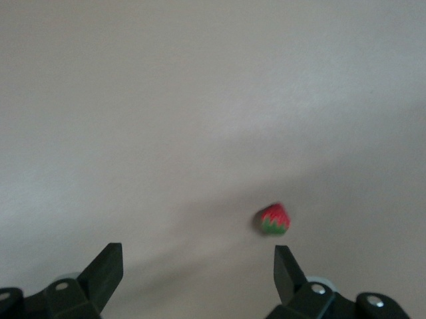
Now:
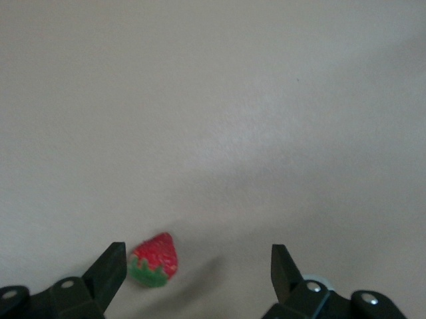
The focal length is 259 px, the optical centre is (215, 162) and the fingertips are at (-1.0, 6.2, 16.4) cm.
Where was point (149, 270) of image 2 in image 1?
[277, 225]
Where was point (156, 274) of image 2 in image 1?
[281, 228]
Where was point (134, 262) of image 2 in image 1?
[266, 222]
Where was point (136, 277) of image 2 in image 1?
[267, 230]
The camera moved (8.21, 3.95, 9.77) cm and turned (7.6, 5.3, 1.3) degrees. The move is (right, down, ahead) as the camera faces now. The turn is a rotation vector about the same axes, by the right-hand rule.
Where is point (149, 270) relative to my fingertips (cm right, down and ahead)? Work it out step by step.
Same point in image 1: (277, 225)
Lens distortion: small
Without the rotation = (277, 225) rotated by (-7.6, -5.3, -1.3) degrees = (256, 260)
Shift in x = 256 - 149 = 107 px
Pixels from centre = 256 - 215 = 41 px
Depth = (focal length * move right - pixels from centre * move ahead) / shift = (259 * 8.21 - 41 * 9.77) / 107 = (2126.39 - 400.57) / 107 = 1725.82 / 107 = 16.1 cm
Right of the camera = (x - centre x) * depth / focal length = (149 - 215) * 16.1 / 259 = -4.1 cm
Down from the camera = (y - centre y) * depth / focal length = (270 - 162) * 16.1 / 259 = 6.7 cm
Offset = (right, down, depth) - fingertips = (-4.1, 6.7, 16.1) - (-1.0, 6.2, 16.4) = (-3.1, 0.5, -0.3) cm
Between the fingers? maybe
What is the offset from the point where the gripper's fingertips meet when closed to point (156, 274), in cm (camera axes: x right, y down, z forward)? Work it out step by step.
Same point in image 1: (281, 228)
Lens distortion: small
Without the rotation = (281, 228) rotated by (-7.6, -5.3, -1.3) degrees = (260, 263)
Shift in x = 260 - 156 = 104 px
Pixels from centre = 260 - 215 = 45 px
Depth = (focal length * move right - pixels from centre * move ahead) / shift = (259 * 8.21 - 45 * 9.77) / 104 = (2126.39 - 439.65) / 104 = 1686.74 / 104 = 16.2 cm
Right of the camera = (x - centre x) * depth / focal length = (156 - 215) * 16.2 / 259 = -3.7 cm
Down from the camera = (y - centre y) * depth / focal length = (274 - 162) * 16.2 / 259 = 7.0 cm
Offset = (right, down, depth) - fingertips = (-3.7, 7.0, 16.2) - (-1.0, 6.2, 16.4) = (-2.7, 0.8, -0.2) cm
Between the fingers? maybe
